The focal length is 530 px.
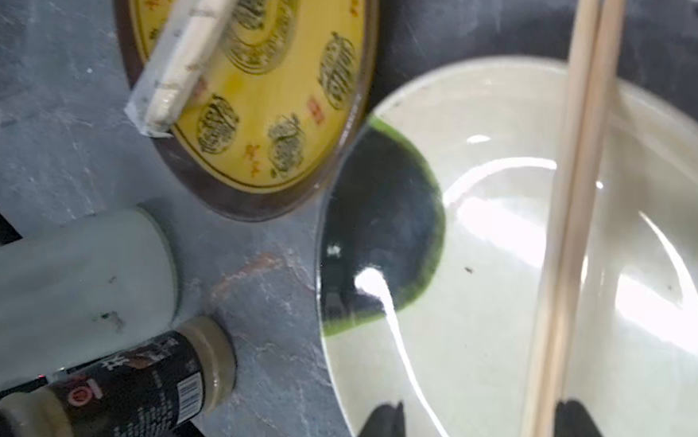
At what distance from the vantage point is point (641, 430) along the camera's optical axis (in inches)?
5.23

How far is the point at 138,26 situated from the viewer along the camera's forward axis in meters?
0.248

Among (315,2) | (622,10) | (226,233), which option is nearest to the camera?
(622,10)

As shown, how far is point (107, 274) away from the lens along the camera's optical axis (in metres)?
0.282

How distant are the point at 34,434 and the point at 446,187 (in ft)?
0.549

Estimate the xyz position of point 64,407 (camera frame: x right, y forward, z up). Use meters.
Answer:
(-0.098, 0.238, -0.060)

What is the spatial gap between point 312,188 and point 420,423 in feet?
0.265

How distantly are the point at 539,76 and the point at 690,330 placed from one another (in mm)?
67

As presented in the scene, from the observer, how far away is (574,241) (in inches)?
4.46

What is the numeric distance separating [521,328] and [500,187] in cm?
3.9

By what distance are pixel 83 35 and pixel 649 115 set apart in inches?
12.19

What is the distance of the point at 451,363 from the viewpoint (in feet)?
0.577

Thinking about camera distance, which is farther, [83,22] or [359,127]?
[83,22]

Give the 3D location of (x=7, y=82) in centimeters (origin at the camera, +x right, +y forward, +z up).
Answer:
(-22.1, 41.5, 9.1)

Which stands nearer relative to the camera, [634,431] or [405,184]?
[634,431]

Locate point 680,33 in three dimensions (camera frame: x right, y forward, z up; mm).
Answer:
(75, 104, 38)

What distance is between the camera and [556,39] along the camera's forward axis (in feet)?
0.412

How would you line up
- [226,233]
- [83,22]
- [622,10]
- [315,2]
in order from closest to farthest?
[622,10] < [315,2] < [226,233] < [83,22]

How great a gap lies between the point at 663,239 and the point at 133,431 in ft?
0.705

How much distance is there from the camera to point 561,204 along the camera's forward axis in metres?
0.112

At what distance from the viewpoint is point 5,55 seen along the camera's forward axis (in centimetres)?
40.8

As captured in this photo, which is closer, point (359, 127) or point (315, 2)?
point (359, 127)

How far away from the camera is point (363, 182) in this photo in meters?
0.168
